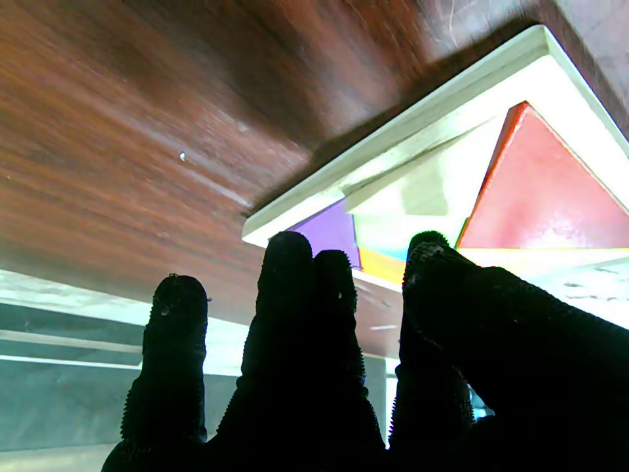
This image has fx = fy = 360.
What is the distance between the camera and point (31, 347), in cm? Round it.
~38 cm.
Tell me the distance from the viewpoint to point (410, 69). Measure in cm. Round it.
~10 cm.
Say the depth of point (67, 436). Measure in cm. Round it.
~39 cm.
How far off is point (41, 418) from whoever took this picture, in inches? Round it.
~15 in.
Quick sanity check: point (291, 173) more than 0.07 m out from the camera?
Yep.
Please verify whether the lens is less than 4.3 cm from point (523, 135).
Nope.
